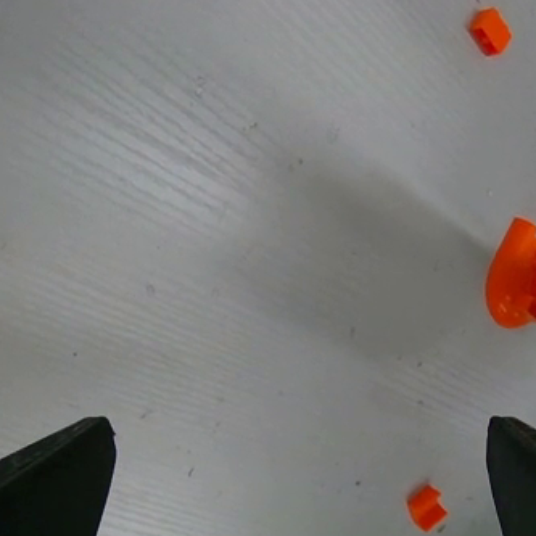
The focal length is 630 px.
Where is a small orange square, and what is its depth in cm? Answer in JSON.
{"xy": [488, 28], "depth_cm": 25.8}
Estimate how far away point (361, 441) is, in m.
0.288
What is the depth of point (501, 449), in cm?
14.0
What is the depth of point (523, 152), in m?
0.296
